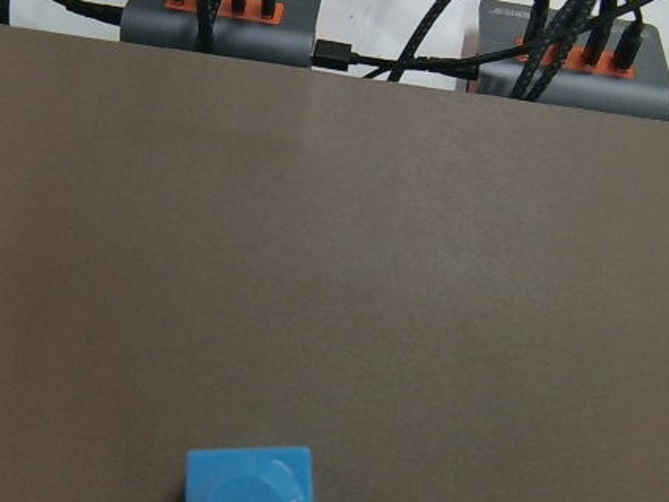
Judging from the image, how far is the surface at (332, 398) from the surface at (186, 244)? [centimetres] Answer: 6.9 cm
Judging from the image, how far is the surface at (359, 369) from the surface at (295, 219)? [centimetres] Answer: 5.4 cm
Judging from the image, how far is the surface at (474, 151) from the surface at (85, 77)? [centimetres] Answer: 14.0 cm
Would you say the surface at (474, 151) sits under 50 cm away from the camera? Answer yes or no. Answer: Yes
Checking: how far is the surface at (186, 244) from my camera right now? [centimetres] Answer: 23.8 cm
Report the depth value at the surface at (295, 219). [centimetres] Answer: 24.4 cm
In this picture, how far from the camera is the surface at (359, 369)? [centimetres] Answer: 23.0 cm
How far back from the lens is the surface at (85, 77)? [centimetres] Answer: 25.5 cm
